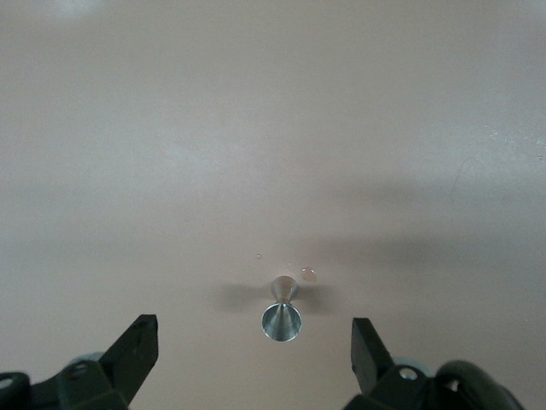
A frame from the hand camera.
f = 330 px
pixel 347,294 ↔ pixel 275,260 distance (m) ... 0.120
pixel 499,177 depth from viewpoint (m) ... 0.472
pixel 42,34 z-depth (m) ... 0.495
